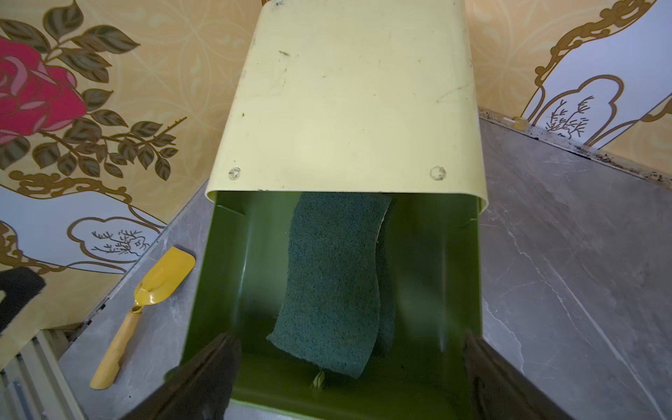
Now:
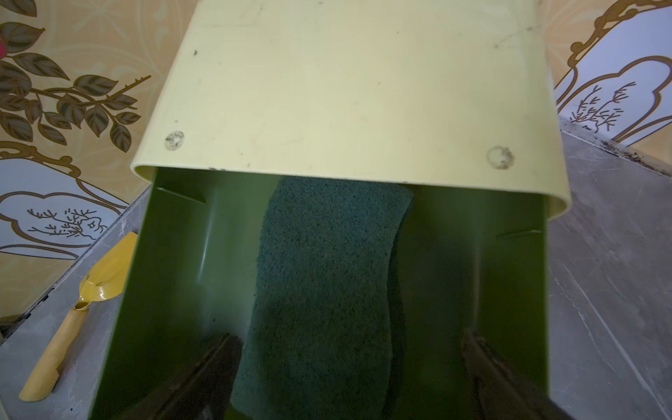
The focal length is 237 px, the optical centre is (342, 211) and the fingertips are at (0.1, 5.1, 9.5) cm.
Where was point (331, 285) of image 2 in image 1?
[338, 262]
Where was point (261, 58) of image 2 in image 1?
[285, 115]
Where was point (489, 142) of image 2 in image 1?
[431, 164]
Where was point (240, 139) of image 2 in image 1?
[276, 170]
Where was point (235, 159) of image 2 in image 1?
[274, 183]
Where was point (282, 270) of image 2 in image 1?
[305, 254]
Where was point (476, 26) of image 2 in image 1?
[424, 88]
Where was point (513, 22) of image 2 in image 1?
[450, 83]
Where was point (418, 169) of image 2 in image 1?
[388, 183]
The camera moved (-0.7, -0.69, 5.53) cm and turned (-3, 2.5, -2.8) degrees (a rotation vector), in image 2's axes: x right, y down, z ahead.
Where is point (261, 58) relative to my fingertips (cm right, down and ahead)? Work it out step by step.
Match in image 1: (285, 115)
Lens distortion: small
Without the rotation = (285, 115) rotated by (3, -2.5, 2.8) degrees = (278, 96)
Shift in y = 96 - 58 = 38 px
Pixels from centre = 96 - 211 = -115 px
Depth = (focal length * move down - pixels from centre * move ahead) / shift = (237 * (-0.69) - (-115) * 5.53) / 38 = (-163.53 - (-635.95)) / 38 = 472.42 / 38 = 12.4 cm
Right of the camera ≈ -4.3 cm
Down from the camera ≈ -7.5 cm
From the fingertips = (right, down, depth) - fingertips = (-4.3, -7.5, 12.4) - (0.1, 5.1, 9.5) = (-4.4, -12.6, 2.9) cm
Between the fingers? no
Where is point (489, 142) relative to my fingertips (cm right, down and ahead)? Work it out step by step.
Match in image 1: (431, 164)
Lens distortion: small
Without the rotation = (431, 164) rotated by (3, -2.5, 2.8) degrees = (423, 156)
Shift in x = 423 - 489 = -66 px
Pixels from centre = 423 - 342 = 81 px
Depth = (focal length * move right - pixels from centre * move ahead) / shift = (237 * (-0.7) - 81 * 5.53) / (-66) = (-165.9 - 447.93) / (-66) = -613.83 / (-66) = 9.3 cm
Right of the camera ≈ 5.8 cm
Down from the camera ≈ -2.5 cm
From the fingertips = (right, down, depth) - fingertips = (5.8, -2.5, 9.3) - (0.1, 5.1, 9.5) = (5.7, -7.6, -0.2) cm
Between the fingers? no
